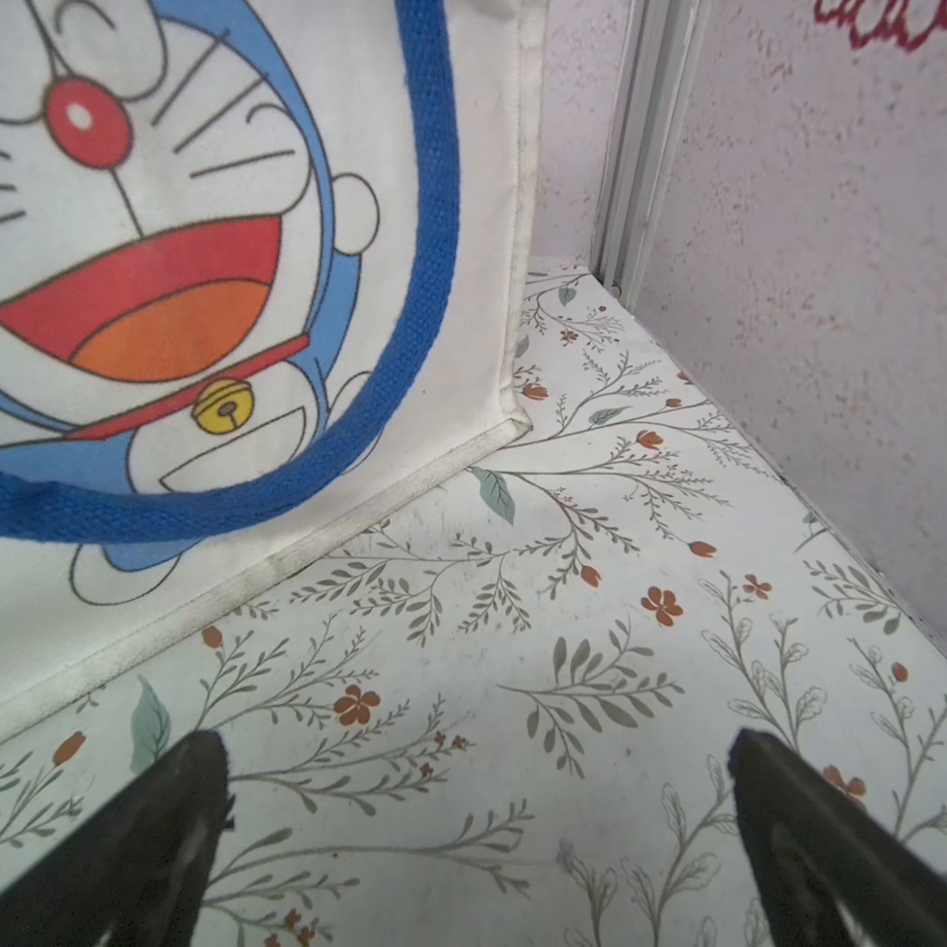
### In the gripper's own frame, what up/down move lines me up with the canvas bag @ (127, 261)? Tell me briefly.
Go 7.0 centimetres up.

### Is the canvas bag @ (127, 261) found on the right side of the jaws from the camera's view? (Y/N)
N

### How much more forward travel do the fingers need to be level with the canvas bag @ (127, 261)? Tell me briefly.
8.3 centimetres in the pointing direction.

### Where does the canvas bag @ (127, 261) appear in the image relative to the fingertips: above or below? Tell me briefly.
The canvas bag @ (127, 261) appears above the fingertips in the image.

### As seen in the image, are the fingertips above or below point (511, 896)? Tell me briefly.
In the image, the fingertips are above point (511, 896).

